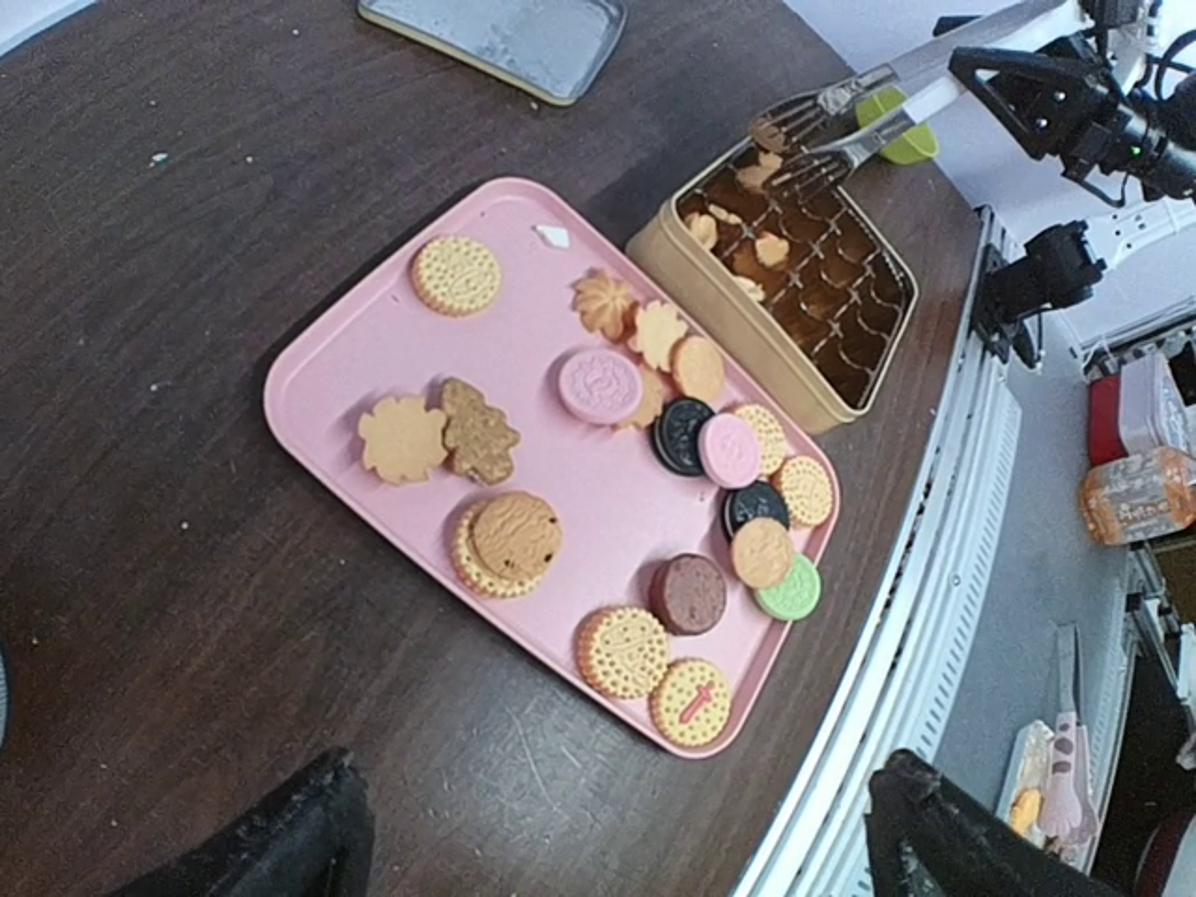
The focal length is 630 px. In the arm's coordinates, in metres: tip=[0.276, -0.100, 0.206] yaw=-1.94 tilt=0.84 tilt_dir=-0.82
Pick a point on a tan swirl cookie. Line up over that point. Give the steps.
Tan swirl cookie: pixel (400, 430)
Going straight down, the gripper lands at: (426, 705)
Error right in the image: about -0.022 m
Error up in the image: about 0.124 m
Image right, in the arm's axes = (cos(yaw), sin(yaw)) = (cos(-1.94), sin(-1.94)) = (-0.361, -0.933)
Image up, in the arm's axes = (-sin(yaw), cos(yaw)) = (0.933, -0.361)
Move = error right * image right + error up * image up = -0.022 * (-0.361, -0.933) + 0.124 * (0.933, -0.361) = (0.124, -0.024) m
Goal = tip + move = (0.276, -0.100) + (0.124, -0.024) = (0.400, -0.124) m
Distance to move = sqrt(0.124^2 + (-0.024)^2) = 0.126 m
Already lined up (within 0.02 m)? 0.126 >= 0.02, so no
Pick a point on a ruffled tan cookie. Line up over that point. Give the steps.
Ruffled tan cookie: pixel (604, 303)
Going straight down, the gripper lands at: (426, 705)
Error right in the image: about 0.084 m
Error up in the image: about 0.224 m
Image right, in the arm's axes = (cos(yaw), sin(yaw)) = (cos(-1.94), sin(-1.94)) = (-0.361, -0.933)
Image up, in the arm's axes = (-sin(yaw), cos(yaw)) = (0.933, -0.361)
Move = error right * image right + error up * image up = 0.084 * (-0.361, -0.933) + 0.224 * (0.933, -0.361) = (0.179, -0.159) m
Goal = tip + move = (0.276, -0.100) + (0.179, -0.159) = (0.455, -0.259) m
Distance to move = sqrt(0.179^2 + (-0.159)^2) = 0.239 m
Already lined up (within 0.02 m)? 0.239 >= 0.02, so no
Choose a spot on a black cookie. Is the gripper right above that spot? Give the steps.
Black cookie: pixel (675, 430)
Going straight down, the gripper lands at: (426, 705)
Error right in the image: about 0.128 m
Error up in the image: about 0.151 m
Image right, in the arm's axes = (cos(yaw), sin(yaw)) = (cos(-1.94), sin(-1.94)) = (-0.361, -0.933)
Image up, in the arm's axes = (-sin(yaw), cos(yaw)) = (0.933, -0.361)
Move = error right * image right + error up * image up = 0.128 * (-0.361, -0.933) + 0.151 * (0.933, -0.361) = (0.095, -0.174) m
Goal = tip + move = (0.276, -0.100) + (0.095, -0.174) = (0.371, -0.274) m
Distance to move = sqrt(0.095^2 + (-0.174)^2) = 0.198 m
Lined up (within 0.02 m)? 0.198 >= 0.02, so no
